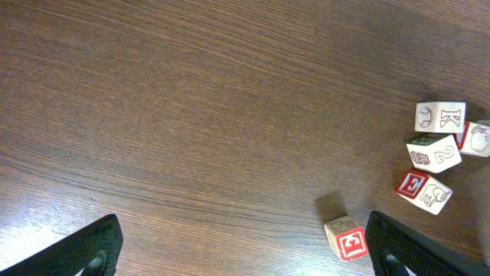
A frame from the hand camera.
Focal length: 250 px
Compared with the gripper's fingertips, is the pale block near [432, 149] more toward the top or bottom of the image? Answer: top
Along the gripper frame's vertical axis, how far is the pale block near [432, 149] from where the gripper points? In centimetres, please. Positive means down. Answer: 4.4
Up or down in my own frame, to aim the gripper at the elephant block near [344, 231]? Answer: down
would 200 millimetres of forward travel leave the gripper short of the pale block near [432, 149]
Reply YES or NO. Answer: NO
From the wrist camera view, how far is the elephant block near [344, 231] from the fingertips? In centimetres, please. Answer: 19.3
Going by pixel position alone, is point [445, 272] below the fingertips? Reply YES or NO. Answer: YES
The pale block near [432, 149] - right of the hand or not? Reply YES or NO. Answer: YES
